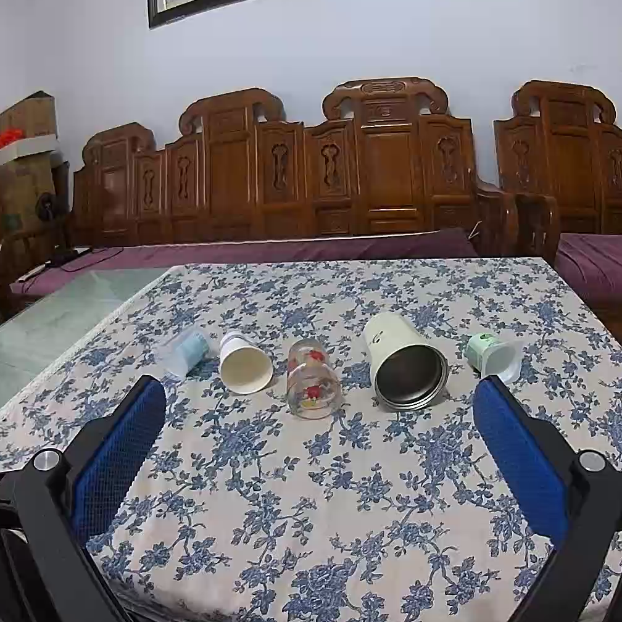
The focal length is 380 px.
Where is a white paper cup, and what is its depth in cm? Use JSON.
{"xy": [244, 364], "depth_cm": 49.0}
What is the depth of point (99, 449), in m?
0.073
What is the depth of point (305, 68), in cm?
149.8
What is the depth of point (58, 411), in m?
0.450
